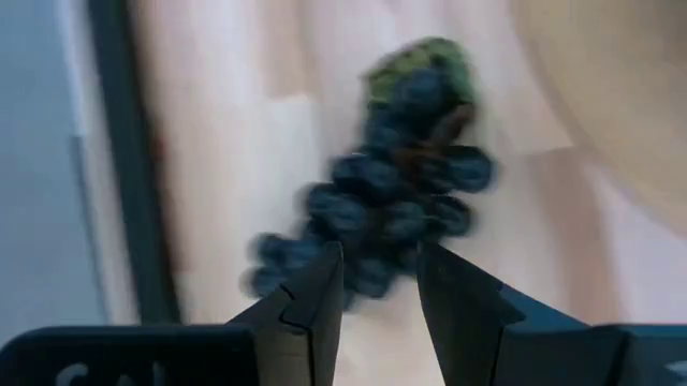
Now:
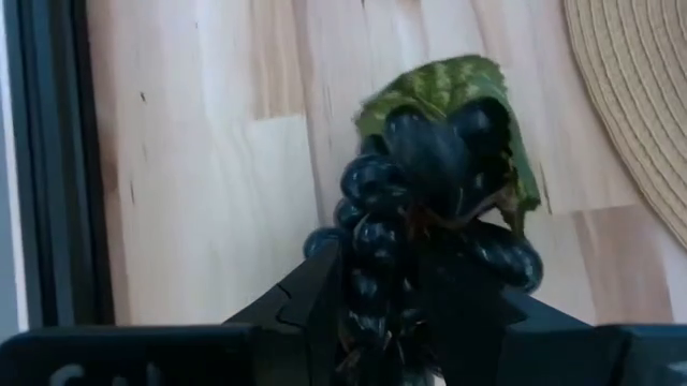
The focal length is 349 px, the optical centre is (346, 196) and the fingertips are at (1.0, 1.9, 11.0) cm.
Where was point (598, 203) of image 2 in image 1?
[546, 145]
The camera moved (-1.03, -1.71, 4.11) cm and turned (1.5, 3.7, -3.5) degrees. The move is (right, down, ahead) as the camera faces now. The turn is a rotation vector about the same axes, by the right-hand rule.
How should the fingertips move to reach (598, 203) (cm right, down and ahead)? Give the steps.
In image 1: (546, 145)
Lens distortion: small
With the camera's turn undone = (546, 145) rotated by (-1.5, -3.7, 3.5) degrees = (519, 167)
Disparity in x = 519 - 598 = -79 px
Pixels from centre = 519 - 346 = 173 px
Depth = (focal length * move right - pixels from centre * move ahead) / disparity = (349 * (-1.03) - 173 * 4.11) / (-79) = (-359.47 - 711.03) / (-79) = -1070.5 / (-79) = 13.6 cm
Right of the camera ~ 10.0 cm
Down from the camera ~ 0.3 cm
From the fingertips = (right, down, depth) - fingertips = (10.0, 0.3, 13.6) - (1.0, 1.9, 11.0) = (9.0, -1.6, 2.6) cm
Between the fingers? no
